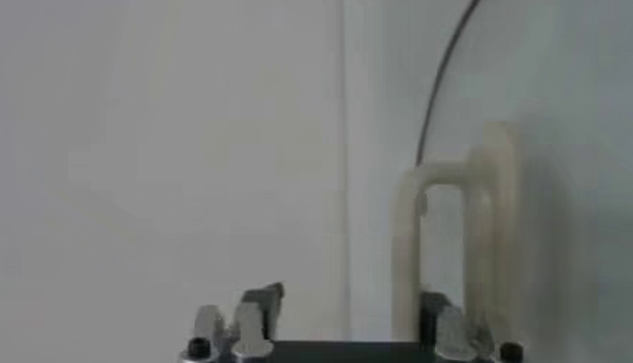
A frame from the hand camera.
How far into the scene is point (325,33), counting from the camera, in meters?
approx. 0.538 meters
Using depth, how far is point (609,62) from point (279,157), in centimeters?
approx. 36.9 centimeters
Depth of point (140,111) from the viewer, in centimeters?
approx. 50.3 centimeters
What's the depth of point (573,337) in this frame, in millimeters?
approx. 213 millimeters
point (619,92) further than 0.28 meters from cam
no
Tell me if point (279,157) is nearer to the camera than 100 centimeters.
yes
